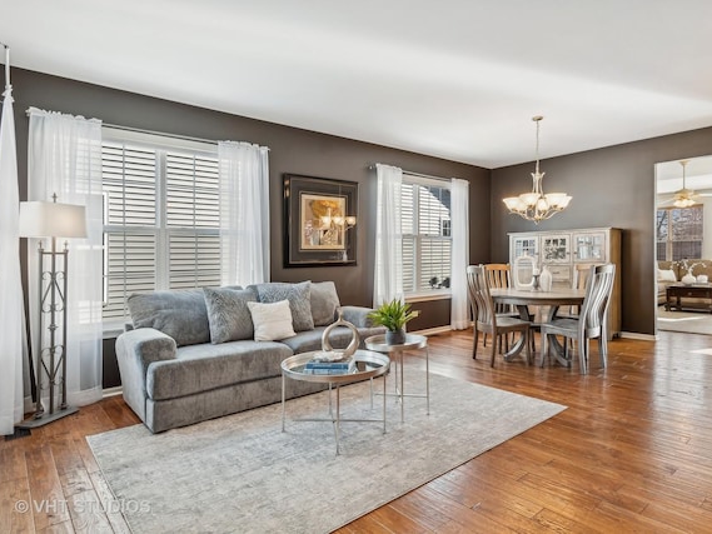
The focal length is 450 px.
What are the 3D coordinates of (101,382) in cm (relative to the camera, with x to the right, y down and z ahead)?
(-211, 96, 380)

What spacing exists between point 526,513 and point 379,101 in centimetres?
360

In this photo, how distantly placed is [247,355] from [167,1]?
2349 millimetres

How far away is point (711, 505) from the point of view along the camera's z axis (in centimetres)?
199

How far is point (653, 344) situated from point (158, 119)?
620cm

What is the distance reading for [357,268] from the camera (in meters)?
5.68

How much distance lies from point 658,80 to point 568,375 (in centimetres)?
275

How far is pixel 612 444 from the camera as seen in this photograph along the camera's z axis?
2660 millimetres

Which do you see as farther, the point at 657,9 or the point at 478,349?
the point at 478,349

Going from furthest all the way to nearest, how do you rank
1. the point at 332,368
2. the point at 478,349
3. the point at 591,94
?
the point at 478,349 → the point at 591,94 → the point at 332,368

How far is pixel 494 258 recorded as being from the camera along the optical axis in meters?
7.50

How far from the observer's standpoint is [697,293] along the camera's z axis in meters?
7.99

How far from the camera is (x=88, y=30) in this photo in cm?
299

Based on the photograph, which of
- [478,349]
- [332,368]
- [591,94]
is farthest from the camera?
[478,349]

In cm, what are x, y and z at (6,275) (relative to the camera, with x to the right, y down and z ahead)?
(-230, 6, 304)

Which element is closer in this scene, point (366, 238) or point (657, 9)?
point (657, 9)

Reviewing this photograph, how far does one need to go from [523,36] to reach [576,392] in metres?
2.82

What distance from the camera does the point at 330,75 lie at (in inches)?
145

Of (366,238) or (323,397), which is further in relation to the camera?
(366,238)

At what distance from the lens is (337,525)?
194cm

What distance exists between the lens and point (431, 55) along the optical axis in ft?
10.9

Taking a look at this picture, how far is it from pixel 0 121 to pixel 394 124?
3499 mm

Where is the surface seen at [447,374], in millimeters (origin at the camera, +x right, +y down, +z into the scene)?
(891, 1047, 4309)
